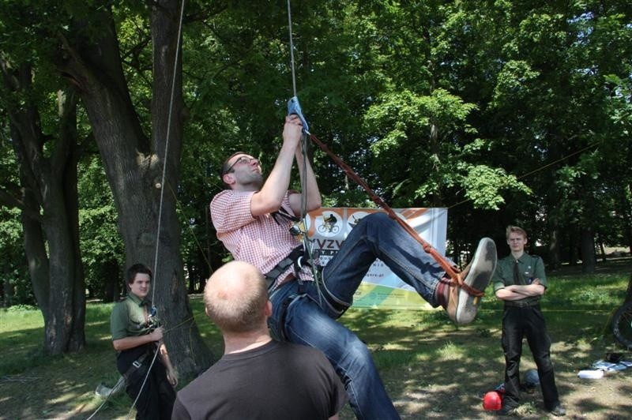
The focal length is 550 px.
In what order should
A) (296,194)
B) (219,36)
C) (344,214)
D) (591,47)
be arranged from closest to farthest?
(296,194)
(219,36)
(344,214)
(591,47)

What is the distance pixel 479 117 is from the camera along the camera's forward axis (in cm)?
2412

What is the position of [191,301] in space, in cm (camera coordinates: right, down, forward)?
(-464, 340, 2045)

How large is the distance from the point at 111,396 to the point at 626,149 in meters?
15.1

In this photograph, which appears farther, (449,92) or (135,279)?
(449,92)

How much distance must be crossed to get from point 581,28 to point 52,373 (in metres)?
16.4

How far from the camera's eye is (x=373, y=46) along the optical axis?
19.2 meters

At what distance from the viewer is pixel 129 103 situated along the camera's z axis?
741 centimetres

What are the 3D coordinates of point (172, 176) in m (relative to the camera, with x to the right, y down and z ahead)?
(-1.94, -0.45, 7.43)

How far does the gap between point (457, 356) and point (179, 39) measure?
546 cm

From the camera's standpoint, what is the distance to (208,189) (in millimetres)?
28578

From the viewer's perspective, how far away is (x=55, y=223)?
9.90 metres

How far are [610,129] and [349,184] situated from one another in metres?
16.4

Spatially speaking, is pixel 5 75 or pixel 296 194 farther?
pixel 5 75

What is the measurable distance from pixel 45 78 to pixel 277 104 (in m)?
3.55

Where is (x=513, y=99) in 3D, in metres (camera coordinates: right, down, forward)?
(7.40, -4.15, 20.53)

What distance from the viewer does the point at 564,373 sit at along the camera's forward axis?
20.9 feet

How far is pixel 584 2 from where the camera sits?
1501 cm

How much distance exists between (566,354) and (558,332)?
1631mm

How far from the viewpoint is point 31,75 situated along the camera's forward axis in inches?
419

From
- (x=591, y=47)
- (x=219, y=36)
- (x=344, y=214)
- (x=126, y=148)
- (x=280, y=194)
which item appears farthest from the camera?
(x=591, y=47)

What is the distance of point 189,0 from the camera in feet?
25.6

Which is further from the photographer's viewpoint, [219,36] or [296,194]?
[219,36]
